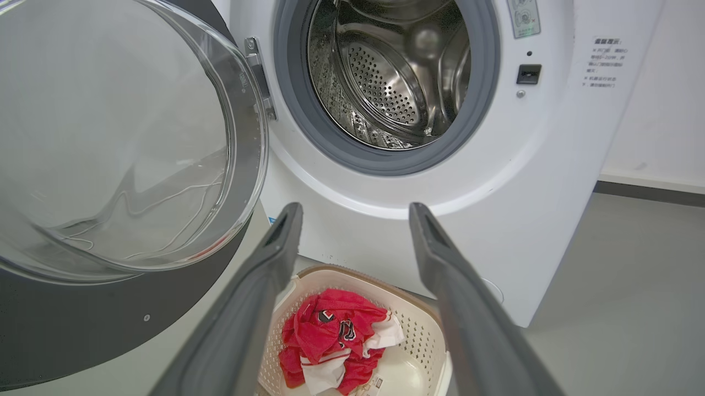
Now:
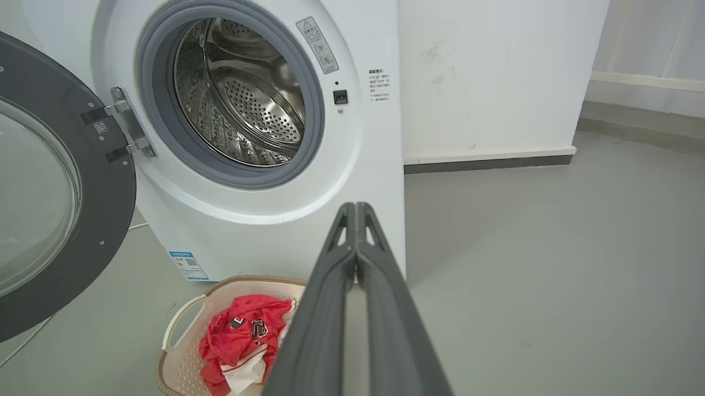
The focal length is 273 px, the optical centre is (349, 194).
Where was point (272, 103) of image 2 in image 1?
[396, 77]
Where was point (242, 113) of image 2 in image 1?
[360, 85]
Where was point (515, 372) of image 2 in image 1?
out of view
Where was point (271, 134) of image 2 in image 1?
[386, 112]
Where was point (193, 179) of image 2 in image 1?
[307, 151]
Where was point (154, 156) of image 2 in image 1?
[274, 119]
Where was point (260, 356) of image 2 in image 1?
[342, 360]
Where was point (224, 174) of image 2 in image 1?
[342, 151]
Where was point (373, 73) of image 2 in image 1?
[602, 45]
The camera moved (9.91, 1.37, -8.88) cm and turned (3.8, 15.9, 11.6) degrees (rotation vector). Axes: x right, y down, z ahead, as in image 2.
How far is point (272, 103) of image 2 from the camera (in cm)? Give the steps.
Same point in image 1: (396, 77)
Lens distortion: small
Corrected for the turn = (396, 77) rotated by (-3.8, -15.9, -11.6) degrees = (298, 98)
Disparity in x = 298 - 272 = 26 px
Pixels from centre = 298 - 349 = -51 px
Depth = (focal length × move right - pixels from centre × move ahead) / disparity = (273 × 9.91 - (-51) × (-8.88)) / 26 = (2705.43 - 452.88) / 26 = 2252.55 / 26 = 86.6 cm
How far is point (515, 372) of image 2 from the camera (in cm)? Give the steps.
Same point in image 1: out of view, so can't triangulate
Estimated depth ≈ 49.9 cm
